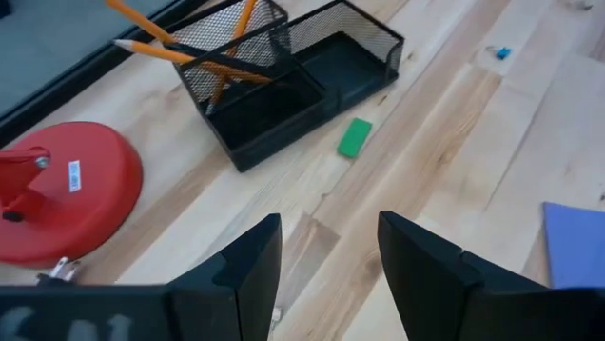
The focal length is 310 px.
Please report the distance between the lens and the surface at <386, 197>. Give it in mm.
About 280 mm from the camera.

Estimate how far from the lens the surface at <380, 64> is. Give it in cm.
The camera is 35.7 cm from the surface at <380, 64>.

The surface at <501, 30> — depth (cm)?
37.9 cm, roughly.

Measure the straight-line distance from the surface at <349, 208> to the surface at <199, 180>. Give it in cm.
Straight line: 14.8 cm.

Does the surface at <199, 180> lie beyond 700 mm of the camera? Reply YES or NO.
NO

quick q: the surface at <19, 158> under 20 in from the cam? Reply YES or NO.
YES

